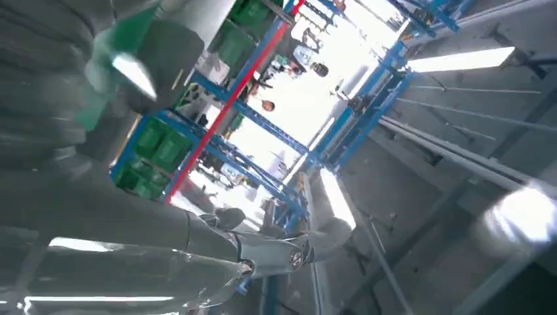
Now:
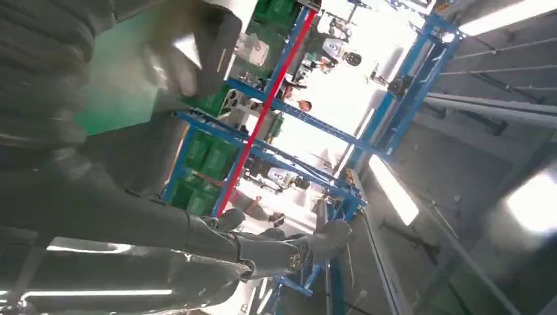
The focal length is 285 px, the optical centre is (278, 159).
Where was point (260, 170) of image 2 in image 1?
[214, 164]
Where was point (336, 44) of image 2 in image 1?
[306, 53]
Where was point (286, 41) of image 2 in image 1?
[257, 45]
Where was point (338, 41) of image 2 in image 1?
[309, 50]
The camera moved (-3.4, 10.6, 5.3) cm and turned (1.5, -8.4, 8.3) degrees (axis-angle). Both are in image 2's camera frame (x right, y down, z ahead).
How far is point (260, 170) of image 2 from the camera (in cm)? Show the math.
Match in image 1: (214, 164)
Lens distortion: small
Without the rotation = (214, 164) rotated by (-1.5, 8.4, -8.3) degrees = (258, 177)
Parallax in y = 177 - 170 = 7 px, too small to triangulate
Depth by eye ≈ 358.7 cm
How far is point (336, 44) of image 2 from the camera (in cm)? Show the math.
Match in image 1: (306, 53)
Lens distortion: small
Without the rotation = (306, 53) rotated by (-1.5, 8.4, -8.3) degrees = (333, 53)
Parallax in y = 53 - 44 = 9 px, too small to triangulate
Depth by eye ≈ 368.2 cm
